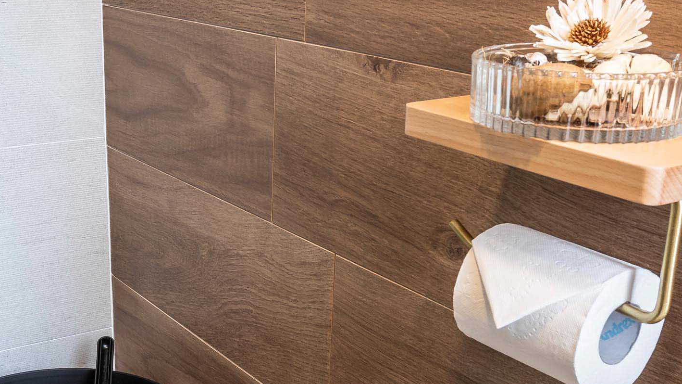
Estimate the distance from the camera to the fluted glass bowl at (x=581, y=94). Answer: approx. 88 cm
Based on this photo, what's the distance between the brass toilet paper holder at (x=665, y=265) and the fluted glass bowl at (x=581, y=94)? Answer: approx. 13 cm
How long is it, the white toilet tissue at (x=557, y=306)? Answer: approx. 14 cm
